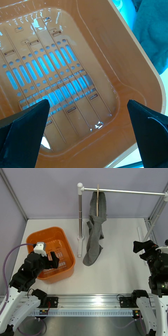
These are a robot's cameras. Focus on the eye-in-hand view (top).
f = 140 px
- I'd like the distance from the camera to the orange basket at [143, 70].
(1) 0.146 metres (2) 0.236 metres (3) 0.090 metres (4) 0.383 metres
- 2
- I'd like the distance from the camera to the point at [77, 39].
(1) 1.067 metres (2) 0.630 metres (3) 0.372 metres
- 3
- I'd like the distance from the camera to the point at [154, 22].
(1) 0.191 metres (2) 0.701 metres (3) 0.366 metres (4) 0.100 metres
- 3
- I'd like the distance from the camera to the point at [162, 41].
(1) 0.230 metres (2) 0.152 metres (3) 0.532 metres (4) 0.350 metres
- 4
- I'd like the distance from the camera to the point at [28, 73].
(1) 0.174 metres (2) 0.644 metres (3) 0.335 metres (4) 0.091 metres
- 3
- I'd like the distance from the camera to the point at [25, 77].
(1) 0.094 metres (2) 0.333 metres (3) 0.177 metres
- 2
